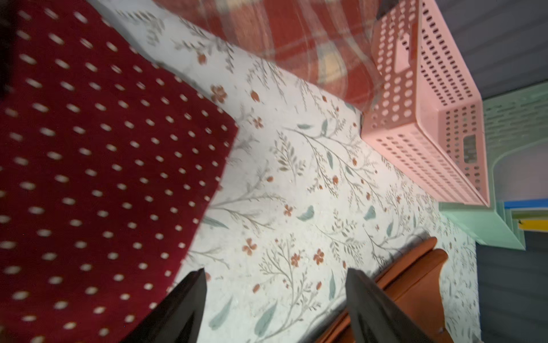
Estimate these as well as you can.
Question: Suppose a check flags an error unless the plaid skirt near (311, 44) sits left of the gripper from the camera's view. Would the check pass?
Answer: no

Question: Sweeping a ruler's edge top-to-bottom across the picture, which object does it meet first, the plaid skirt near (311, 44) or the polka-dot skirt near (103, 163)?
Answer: the plaid skirt

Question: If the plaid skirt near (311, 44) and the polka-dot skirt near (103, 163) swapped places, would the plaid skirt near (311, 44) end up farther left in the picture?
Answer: yes

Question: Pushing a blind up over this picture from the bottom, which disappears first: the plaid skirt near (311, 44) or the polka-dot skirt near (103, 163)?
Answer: the polka-dot skirt

